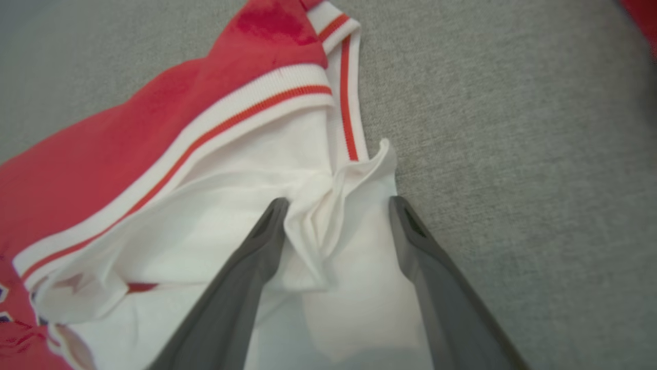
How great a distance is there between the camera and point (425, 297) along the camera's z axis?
70mm

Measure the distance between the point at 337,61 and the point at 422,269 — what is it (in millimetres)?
89

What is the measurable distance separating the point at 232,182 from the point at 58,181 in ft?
0.38

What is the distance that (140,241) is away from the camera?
10.6 centimetres

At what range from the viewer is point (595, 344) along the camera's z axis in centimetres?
7.0

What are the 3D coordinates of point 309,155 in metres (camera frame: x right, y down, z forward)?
(-0.007, -0.011, 0.100)

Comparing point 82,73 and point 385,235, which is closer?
point 385,235

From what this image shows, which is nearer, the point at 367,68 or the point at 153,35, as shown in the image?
the point at 367,68

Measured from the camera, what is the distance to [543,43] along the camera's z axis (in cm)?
9.4

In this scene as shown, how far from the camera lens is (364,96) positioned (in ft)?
0.35

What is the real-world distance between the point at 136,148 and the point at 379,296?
5.18 inches

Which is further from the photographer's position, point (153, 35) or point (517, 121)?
point (153, 35)

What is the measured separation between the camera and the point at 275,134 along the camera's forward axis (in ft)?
0.33

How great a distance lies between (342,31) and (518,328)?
0.414ft

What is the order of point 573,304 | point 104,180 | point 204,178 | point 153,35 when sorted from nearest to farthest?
1. point 573,304
2. point 204,178
3. point 104,180
4. point 153,35

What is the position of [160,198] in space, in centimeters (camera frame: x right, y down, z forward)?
(-7.3, 0.7, 11.1)

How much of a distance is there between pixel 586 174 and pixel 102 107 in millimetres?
233

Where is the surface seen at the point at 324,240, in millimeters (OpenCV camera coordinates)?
(-1, 21, 93)

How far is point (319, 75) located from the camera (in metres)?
0.10

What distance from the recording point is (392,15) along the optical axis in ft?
0.37

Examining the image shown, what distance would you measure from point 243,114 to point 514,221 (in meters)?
0.10

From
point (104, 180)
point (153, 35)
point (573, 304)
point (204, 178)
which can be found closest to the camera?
point (573, 304)

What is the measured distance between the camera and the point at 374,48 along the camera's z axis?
4.39 inches
